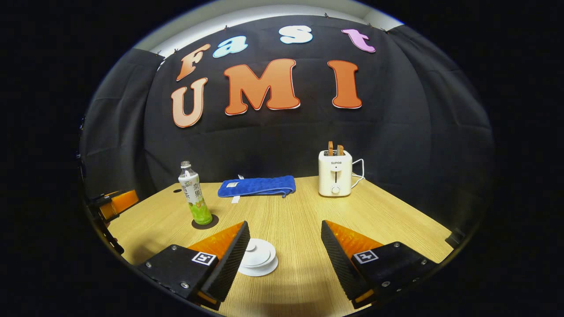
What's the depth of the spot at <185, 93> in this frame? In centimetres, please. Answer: 58.2
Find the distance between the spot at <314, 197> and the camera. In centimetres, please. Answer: 53.1
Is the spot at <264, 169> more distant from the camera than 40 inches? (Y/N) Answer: N
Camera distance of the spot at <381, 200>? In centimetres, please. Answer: 40.6
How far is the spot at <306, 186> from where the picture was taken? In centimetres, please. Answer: 65.9
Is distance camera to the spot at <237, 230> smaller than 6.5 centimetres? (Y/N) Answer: N
